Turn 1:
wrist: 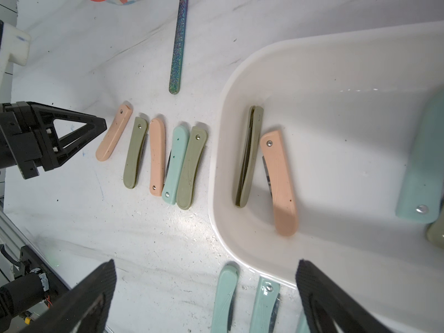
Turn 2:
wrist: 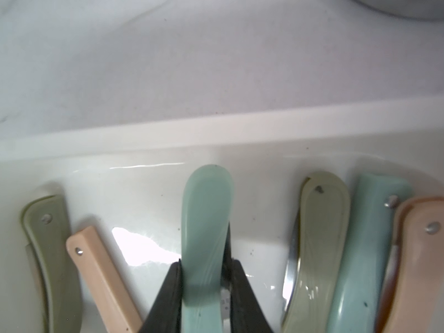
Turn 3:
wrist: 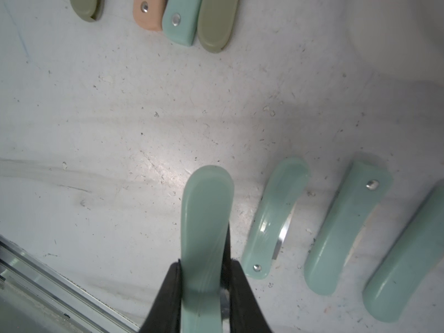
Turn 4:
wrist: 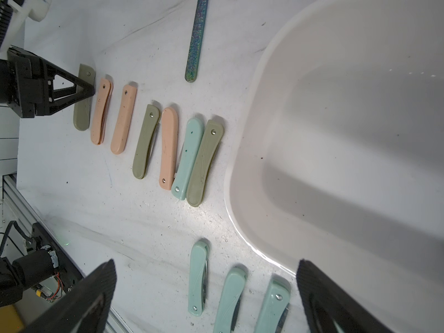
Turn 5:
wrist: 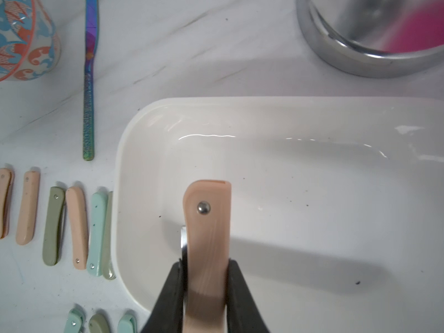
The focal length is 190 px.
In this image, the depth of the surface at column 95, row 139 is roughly 0.23 m.
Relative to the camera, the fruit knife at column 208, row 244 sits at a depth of 0.09 m.
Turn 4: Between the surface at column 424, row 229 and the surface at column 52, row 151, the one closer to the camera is the surface at column 424, row 229.
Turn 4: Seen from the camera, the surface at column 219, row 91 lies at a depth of 0.22 m.
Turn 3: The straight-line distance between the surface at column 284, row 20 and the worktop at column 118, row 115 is 0.14 m.
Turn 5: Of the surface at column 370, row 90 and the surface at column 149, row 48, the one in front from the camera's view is the surface at column 370, row 90.
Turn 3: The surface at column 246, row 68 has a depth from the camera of 0.13 m.
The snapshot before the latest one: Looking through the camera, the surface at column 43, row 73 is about 0.22 m away.
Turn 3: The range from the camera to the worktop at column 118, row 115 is 0.15 m.
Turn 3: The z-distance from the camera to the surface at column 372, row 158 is 0.13 m.
